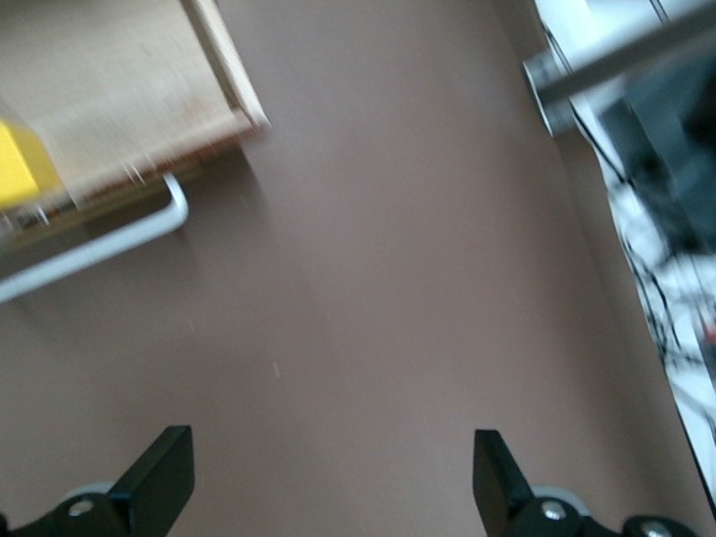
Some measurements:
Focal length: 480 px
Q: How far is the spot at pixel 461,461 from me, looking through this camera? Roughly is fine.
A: approximately 0.59 metres
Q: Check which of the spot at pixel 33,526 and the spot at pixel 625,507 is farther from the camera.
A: the spot at pixel 625,507
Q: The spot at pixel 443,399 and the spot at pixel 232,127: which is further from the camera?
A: the spot at pixel 443,399
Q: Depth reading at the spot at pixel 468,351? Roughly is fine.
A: approximately 0.58 metres
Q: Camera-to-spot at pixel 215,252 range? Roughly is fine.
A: approximately 0.51 metres
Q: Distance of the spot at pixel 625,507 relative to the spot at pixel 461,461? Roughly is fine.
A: approximately 0.27 metres
